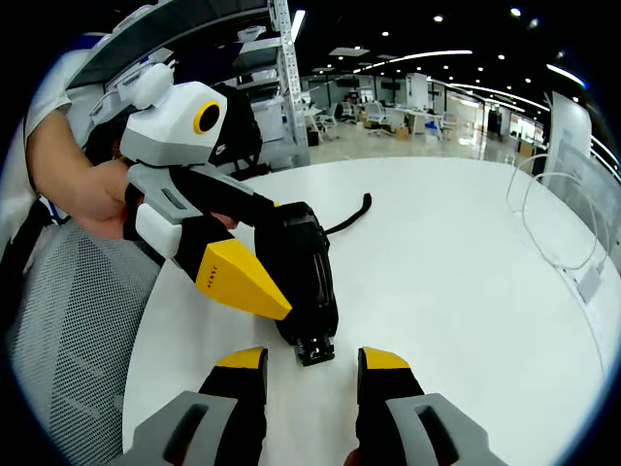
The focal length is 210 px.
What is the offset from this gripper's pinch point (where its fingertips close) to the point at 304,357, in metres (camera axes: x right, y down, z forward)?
(-0.010, 0.020, 0.010)

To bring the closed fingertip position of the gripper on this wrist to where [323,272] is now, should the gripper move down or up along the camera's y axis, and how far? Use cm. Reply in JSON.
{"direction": "up", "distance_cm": 4.5}

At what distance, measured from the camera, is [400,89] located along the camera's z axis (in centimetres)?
395.3

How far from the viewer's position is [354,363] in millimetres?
136

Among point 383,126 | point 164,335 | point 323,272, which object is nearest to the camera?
point 323,272

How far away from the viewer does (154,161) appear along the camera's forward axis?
9.1 centimetres

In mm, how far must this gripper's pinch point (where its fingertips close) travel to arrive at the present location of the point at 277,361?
47

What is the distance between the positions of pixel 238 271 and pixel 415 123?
193.05 inches

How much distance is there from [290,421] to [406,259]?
0.190 m

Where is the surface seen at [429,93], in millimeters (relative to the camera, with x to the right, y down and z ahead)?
(3004, -3938, 3553)

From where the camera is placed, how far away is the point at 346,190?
35.0cm

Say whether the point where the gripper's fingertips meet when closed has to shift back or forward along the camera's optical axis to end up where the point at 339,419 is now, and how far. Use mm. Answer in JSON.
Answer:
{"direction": "back", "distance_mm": 24}

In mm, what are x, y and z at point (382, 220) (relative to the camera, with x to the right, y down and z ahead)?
(95, -35, 267)

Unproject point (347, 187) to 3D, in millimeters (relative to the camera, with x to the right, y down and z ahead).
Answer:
(64, -106, 360)

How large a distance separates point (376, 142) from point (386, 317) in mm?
4044

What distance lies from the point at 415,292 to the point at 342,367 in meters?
0.097

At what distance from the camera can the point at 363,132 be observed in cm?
394.8

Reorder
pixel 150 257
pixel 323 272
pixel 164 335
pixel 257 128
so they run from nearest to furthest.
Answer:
pixel 323 272, pixel 164 335, pixel 150 257, pixel 257 128

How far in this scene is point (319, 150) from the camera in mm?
3255

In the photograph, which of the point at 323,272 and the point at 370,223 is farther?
the point at 370,223

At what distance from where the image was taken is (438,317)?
0.148 m

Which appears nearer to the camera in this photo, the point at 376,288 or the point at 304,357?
the point at 304,357

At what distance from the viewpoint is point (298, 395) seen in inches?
4.73

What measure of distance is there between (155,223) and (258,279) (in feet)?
0.179

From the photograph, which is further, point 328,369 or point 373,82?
point 373,82

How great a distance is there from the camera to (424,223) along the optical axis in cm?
24.9

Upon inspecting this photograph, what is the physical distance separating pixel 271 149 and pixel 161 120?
3.241 feet
